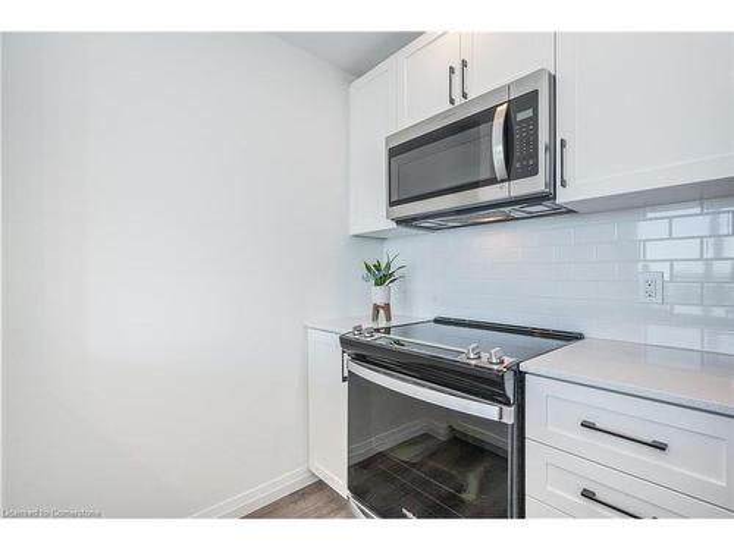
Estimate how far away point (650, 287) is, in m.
1.307
